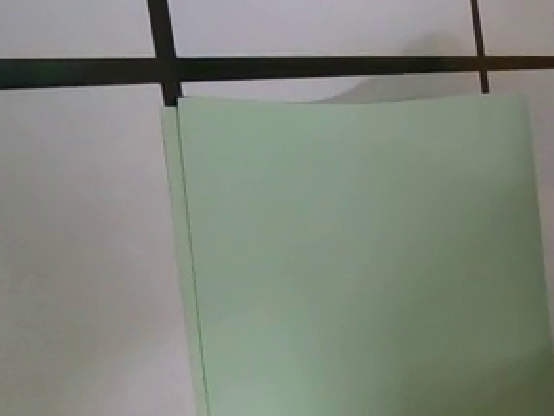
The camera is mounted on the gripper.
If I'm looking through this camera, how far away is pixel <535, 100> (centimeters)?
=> 21.4 cm or so.
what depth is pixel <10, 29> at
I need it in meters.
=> I'd estimate 0.105 m.
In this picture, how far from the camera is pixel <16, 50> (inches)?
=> 4.1 in or so.
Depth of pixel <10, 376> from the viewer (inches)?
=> 4.0 in.
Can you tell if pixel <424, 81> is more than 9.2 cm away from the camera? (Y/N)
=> Y.
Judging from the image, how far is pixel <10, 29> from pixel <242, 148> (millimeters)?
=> About 42 mm apart.
